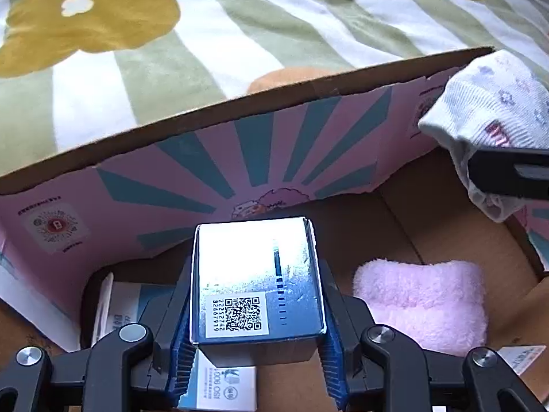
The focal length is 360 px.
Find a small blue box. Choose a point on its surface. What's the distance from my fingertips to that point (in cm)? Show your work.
Where the fingertips would meet: at (257, 270), depth ≈ 13.1 cm
Small blue box: at (255, 282), depth ≈ 9.1 cm
Forward = object depth - fingertip depth = 9.1 - 13.1 = -4.0 cm
Right of the fingertips ≈ 0.0 cm
Down from the fingertips ≈ -0.7 cm
Distance = √(forward² + right² + down²) = √((-4.0)² + 0.0² + (-0.7)²) = 4.1 cm
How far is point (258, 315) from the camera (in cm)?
8.5
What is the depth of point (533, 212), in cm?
19.1
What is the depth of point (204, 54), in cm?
32.0
